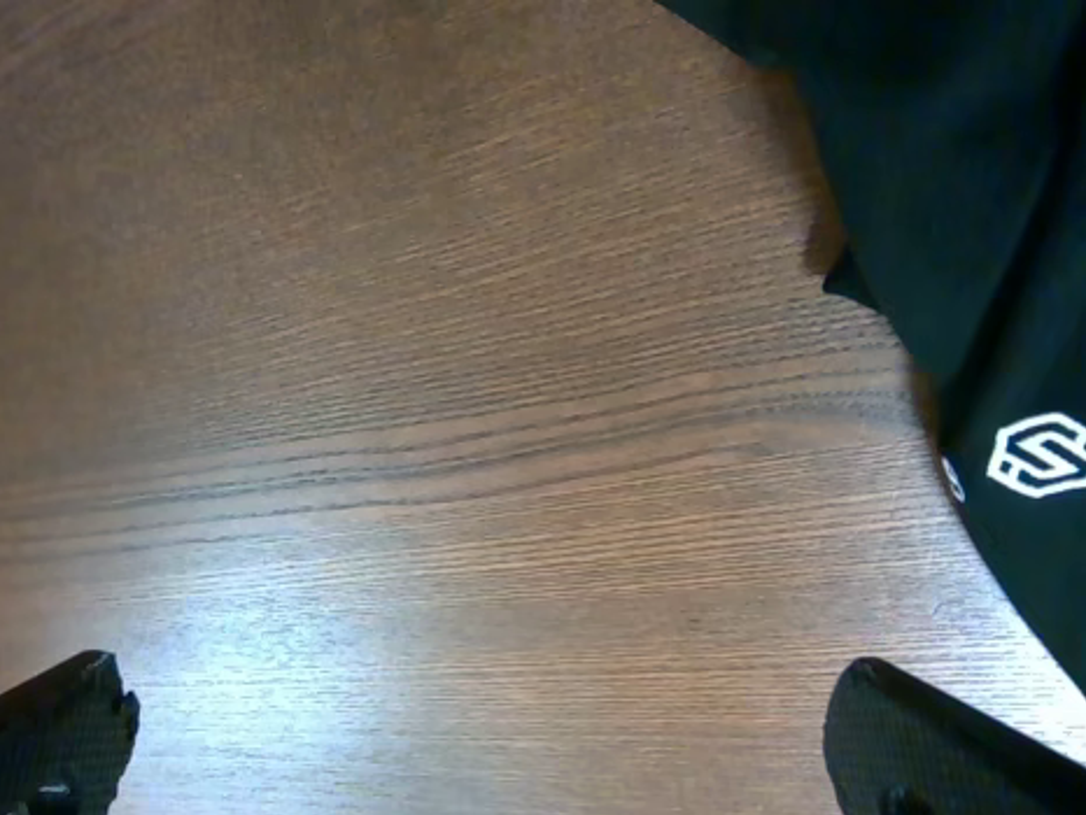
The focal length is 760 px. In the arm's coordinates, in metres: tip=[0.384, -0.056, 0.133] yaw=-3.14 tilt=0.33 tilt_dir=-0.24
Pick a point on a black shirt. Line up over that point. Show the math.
Black shirt: pixel (1045, 210)
Where the gripper would land: (632, 377)
Offset right in the image ≈ 0.083 m
Offset up in the image ≈ 0.053 m
Image right, in the arm's axes = (cos(yaw), sin(yaw)) = (cos(-3.14), sin(-3.14)) = (-1.000, -0.002)
Image up, in the arm's axes = (-sin(yaw), cos(yaw)) = (0.002, -1.000)
Move = offset right × image right + offset up × image up = 0.083 × (-1.000, -0.002) + 0.053 × (0.002, -1.000) = (-0.083, -0.053) m
Target = tip + move = (0.384, -0.056) + (-0.083, -0.053) = (0.301, -0.109) m
Length of the move = √((-0.083)² + (-0.053)²) = 0.098 m
Already lined up (within 0.02 m)? 0.098 ≥ 0.02, so no
